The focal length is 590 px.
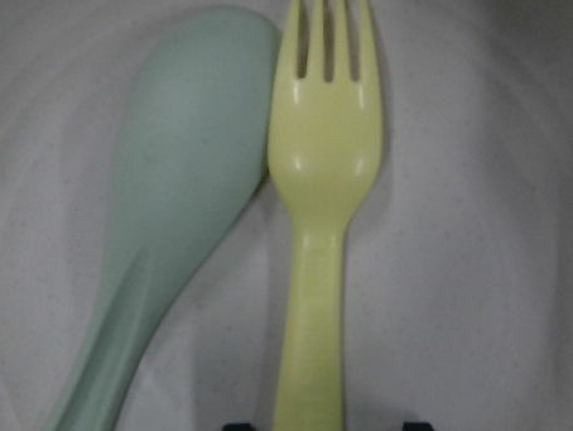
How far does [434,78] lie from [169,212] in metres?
0.072

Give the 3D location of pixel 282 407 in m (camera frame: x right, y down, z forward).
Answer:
(-0.001, 0.047, 0.142)

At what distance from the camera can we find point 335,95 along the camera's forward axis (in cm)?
13.6

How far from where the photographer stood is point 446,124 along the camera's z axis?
0.148m

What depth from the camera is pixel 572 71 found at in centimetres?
13.6

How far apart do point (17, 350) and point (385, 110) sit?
112 mm

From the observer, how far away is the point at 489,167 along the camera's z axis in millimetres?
148

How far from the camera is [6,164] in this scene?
14.4cm

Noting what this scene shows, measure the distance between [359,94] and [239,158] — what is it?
0.031 m

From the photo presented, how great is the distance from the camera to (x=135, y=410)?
14.9 centimetres

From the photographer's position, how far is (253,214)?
0.148 meters

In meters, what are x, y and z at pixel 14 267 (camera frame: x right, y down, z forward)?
(-0.069, 0.013, 0.147)

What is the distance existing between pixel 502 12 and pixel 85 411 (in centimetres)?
14.0

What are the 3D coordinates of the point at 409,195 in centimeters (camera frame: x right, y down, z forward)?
(3.1, -0.5, 14.9)

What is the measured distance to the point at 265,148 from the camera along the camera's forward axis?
0.137m

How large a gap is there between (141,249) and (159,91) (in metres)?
0.036

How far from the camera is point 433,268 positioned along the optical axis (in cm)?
15.0

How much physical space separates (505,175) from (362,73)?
1.76 inches
